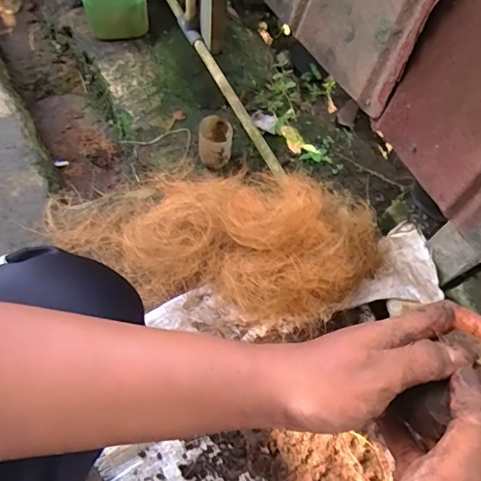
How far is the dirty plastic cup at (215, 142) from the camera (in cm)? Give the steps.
Endpoints: (215, 114), (215, 170)
True span ≈ 11.2 cm
Apparent span = 170 - 114 = 56 px
Focal length ≈ 450 px
Distance from the camera = focal length · true span / apparent span = 450 · 11.2 / 56 = 90.0 cm
